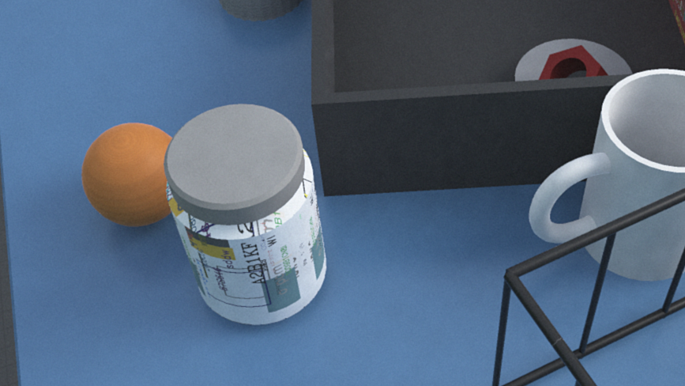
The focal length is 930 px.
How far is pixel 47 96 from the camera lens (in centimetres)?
59.5

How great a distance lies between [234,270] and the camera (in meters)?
0.433

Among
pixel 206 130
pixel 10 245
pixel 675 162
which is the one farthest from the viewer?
pixel 10 245

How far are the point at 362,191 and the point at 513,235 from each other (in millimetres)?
88

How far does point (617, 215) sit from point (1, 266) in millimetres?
1100

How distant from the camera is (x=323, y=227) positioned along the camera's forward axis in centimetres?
51.4

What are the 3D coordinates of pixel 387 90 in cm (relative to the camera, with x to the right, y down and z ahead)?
(2.3, -5.2, 47.1)

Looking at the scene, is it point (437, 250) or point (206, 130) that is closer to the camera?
point (206, 130)

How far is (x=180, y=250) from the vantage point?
0.511 meters

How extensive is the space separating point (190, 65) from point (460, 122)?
0.677 feet

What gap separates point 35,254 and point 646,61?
379 mm

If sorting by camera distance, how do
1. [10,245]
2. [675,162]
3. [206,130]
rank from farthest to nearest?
[10,245] > [675,162] > [206,130]

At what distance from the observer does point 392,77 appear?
0.579 m

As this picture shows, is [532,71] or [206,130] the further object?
[532,71]

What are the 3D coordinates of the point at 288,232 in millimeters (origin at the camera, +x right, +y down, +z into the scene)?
(-25, 18, 425)

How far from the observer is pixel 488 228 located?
19.90 inches

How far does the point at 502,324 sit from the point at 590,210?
0.372ft

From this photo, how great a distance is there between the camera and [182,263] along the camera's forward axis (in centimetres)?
50.6

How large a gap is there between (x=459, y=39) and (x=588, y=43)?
0.082 m

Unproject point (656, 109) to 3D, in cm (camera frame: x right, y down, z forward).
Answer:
(15.8, -4.2, 46.7)

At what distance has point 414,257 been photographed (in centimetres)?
49.7

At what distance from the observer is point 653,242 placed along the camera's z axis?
452mm
